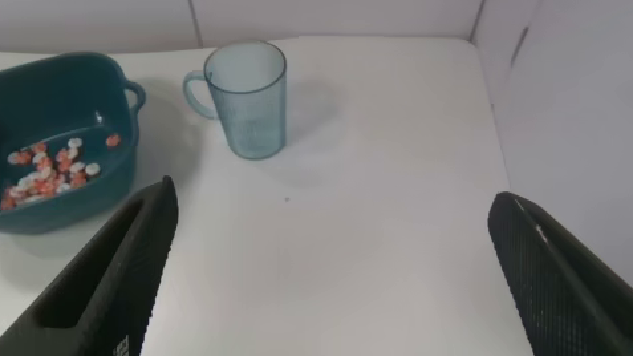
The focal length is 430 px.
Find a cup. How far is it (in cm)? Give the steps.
Pixel: (248, 101)
Endpoints: (234, 44), (234, 153)
Apparent span = 153 - 44 = 109 px
Real span ≈ 11.8 cm
Distance from the camera = focal length × real span / apparent span = 430 × 11.8 / 109 = 46.6 cm
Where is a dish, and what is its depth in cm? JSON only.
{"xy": [25, 138], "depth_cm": 53.4}
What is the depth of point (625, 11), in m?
0.308
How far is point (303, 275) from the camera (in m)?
0.429
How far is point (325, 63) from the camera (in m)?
0.600
